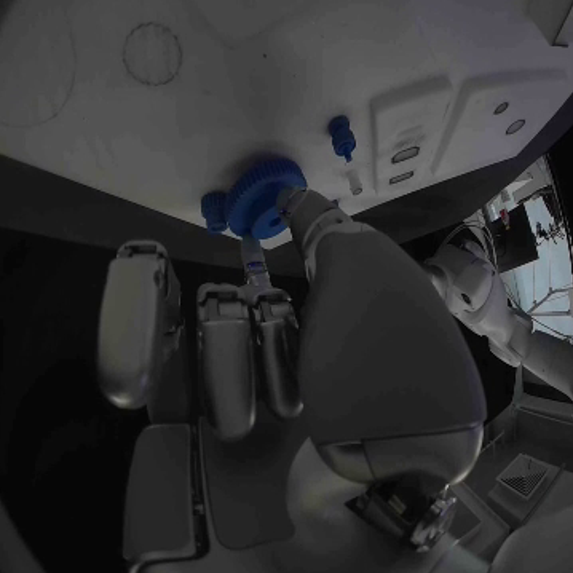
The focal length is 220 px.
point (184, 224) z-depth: 7.5 inches
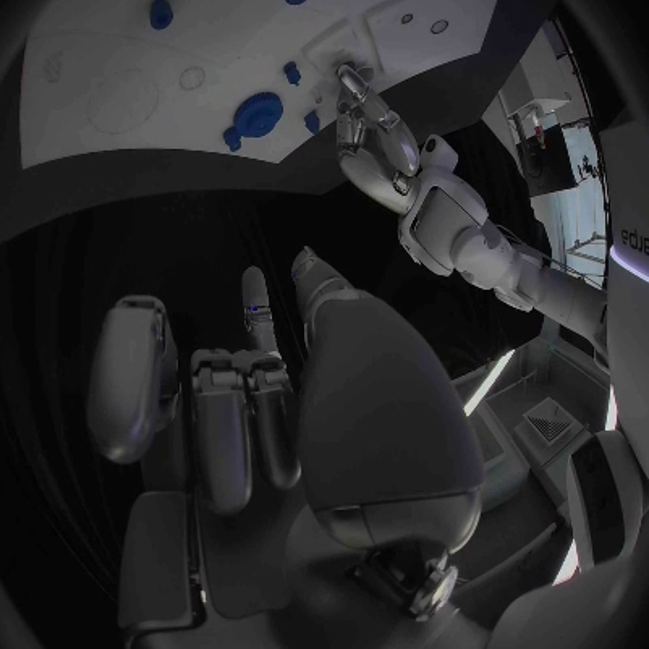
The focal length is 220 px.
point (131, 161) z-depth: 6.2 inches
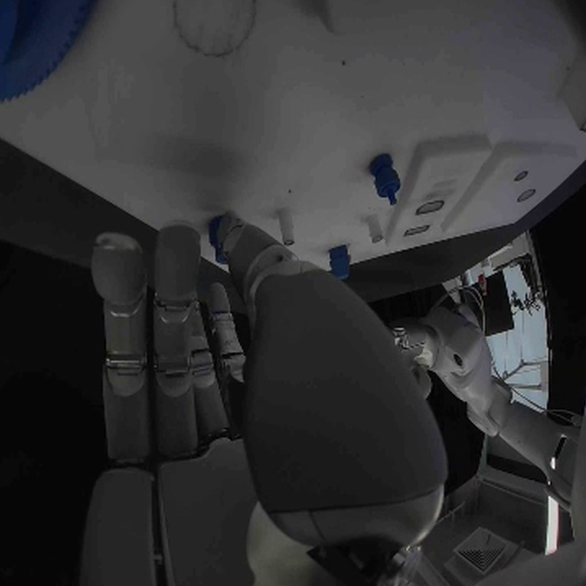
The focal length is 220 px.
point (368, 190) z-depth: 5.4 inches
